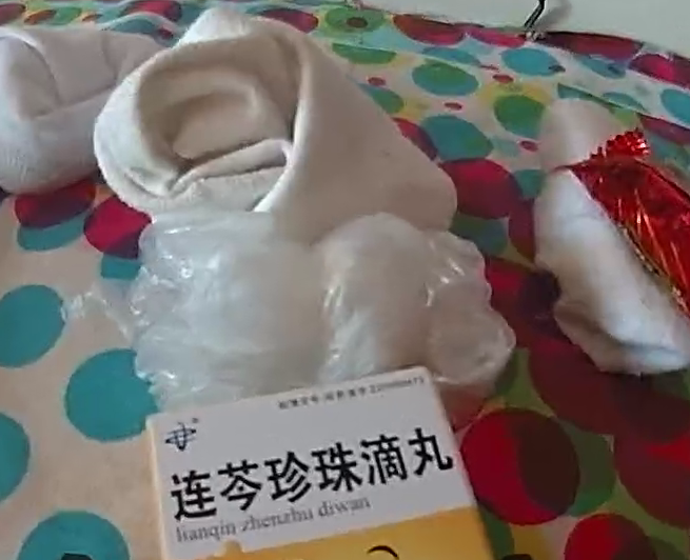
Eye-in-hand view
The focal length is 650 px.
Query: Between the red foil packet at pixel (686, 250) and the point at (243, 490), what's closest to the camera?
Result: The nearer one is the point at (243, 490).
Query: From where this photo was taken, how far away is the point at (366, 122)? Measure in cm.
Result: Roughly 14.1 cm from the viewpoint.
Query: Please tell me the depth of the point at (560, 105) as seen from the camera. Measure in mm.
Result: About 176 mm.
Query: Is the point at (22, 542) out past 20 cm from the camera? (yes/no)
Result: no
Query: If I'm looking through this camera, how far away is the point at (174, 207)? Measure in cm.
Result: The camera is 11.7 cm from the point at (174, 207).
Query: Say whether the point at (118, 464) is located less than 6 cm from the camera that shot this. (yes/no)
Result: no
